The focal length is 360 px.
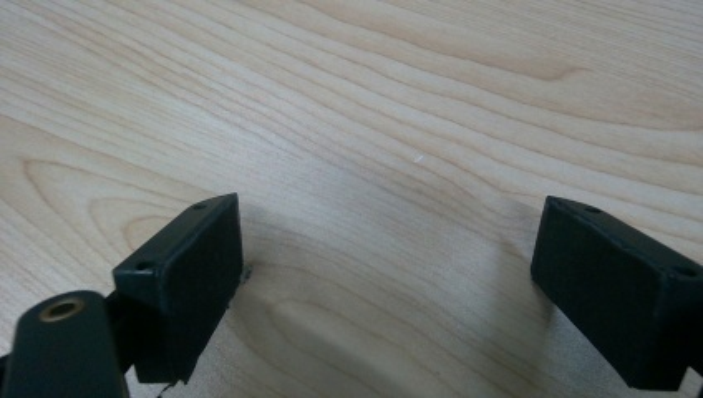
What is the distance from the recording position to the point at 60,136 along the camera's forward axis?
0.124m

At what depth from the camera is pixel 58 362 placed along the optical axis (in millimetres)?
49

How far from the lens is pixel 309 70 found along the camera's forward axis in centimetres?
13.7

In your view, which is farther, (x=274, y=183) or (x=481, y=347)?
(x=274, y=183)

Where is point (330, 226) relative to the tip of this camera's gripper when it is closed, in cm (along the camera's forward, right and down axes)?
(-0.3, -1.5, 0.2)

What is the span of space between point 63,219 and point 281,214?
0.067 m

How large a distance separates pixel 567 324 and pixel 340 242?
0.066 m

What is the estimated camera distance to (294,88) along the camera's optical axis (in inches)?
5.25

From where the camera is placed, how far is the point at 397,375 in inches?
3.62

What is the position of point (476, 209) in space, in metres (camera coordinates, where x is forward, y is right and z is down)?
(0.111, 0.039, 0.003)

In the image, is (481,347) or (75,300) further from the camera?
(481,347)

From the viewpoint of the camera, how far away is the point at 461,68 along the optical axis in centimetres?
13.8

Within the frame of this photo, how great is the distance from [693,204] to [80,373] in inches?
6.19

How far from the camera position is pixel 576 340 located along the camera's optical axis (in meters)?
0.095

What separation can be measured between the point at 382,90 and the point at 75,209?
0.109m

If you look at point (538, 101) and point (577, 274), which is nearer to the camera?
point (577, 274)

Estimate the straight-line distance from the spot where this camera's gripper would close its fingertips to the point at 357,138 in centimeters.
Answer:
3.0

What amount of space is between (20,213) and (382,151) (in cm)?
11.6

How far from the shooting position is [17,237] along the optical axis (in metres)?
0.108

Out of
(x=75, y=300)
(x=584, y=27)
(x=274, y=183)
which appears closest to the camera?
(x=75, y=300)

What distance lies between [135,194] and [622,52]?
0.613 feet

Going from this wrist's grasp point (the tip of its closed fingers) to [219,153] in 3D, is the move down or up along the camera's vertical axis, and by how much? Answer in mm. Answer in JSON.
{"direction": "up", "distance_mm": 22}

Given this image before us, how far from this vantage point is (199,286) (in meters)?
0.071

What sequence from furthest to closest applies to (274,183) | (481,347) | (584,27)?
(584,27)
(274,183)
(481,347)

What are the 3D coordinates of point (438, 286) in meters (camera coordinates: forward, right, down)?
(0.101, 0.025, 0.025)

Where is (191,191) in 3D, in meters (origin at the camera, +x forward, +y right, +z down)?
(0.115, -0.051, -0.002)

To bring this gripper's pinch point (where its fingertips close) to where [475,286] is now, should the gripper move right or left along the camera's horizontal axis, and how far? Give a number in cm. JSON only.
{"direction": "right", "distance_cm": 2.6}
